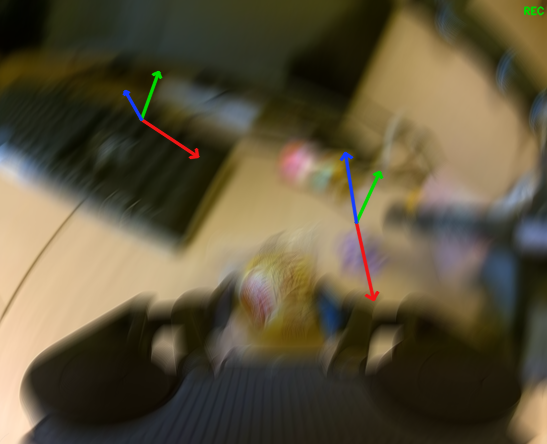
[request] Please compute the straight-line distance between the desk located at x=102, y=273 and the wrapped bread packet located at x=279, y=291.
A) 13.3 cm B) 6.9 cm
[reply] A
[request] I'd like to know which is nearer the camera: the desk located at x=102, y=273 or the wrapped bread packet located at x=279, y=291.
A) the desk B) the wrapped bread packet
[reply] B
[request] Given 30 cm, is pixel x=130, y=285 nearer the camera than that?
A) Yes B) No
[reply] A
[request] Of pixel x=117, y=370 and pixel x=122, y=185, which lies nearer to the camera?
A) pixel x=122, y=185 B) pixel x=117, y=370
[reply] B
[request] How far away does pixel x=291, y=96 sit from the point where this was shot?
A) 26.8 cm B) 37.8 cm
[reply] A
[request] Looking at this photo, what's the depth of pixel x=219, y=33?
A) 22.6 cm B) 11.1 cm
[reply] A
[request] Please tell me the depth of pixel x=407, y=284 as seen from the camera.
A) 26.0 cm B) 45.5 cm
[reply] A
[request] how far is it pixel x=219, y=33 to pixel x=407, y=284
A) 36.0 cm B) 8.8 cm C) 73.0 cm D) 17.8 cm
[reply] A
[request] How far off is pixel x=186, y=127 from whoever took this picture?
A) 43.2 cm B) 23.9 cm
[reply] B
